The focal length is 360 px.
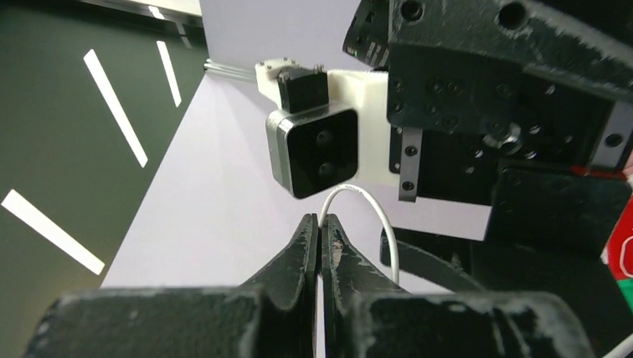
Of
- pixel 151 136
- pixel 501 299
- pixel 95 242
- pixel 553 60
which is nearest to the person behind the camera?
pixel 501 299

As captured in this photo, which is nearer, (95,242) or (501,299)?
(501,299)

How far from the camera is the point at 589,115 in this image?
0.474 ft

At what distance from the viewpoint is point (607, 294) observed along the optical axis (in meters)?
0.140

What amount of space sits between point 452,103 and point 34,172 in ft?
7.547

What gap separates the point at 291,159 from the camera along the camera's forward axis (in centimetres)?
17.2

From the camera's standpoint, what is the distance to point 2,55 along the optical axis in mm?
1716

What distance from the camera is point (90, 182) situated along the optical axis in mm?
2181

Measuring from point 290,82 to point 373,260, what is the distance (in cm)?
71.9

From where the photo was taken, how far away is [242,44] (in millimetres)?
992

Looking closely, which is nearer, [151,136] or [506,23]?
[506,23]

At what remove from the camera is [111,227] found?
7.744 ft

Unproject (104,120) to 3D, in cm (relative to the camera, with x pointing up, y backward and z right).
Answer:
(36.5, -225.0, -130.9)

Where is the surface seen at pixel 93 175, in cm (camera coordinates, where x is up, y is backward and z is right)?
(2.3, -219.3, -133.9)

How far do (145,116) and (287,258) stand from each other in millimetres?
2770

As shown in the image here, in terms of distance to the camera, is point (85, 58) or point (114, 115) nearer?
point (85, 58)

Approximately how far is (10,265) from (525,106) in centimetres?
233.4

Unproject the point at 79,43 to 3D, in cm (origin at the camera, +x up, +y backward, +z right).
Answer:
(77.0, -207.0, -134.5)

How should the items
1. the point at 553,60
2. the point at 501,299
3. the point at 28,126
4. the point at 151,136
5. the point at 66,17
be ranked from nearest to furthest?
the point at 501,299 < the point at 553,60 < the point at 28,126 < the point at 66,17 < the point at 151,136

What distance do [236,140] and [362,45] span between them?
0.779 meters

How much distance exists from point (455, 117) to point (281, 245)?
2.339ft

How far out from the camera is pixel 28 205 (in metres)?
1.846

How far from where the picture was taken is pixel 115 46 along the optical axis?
2.304 meters
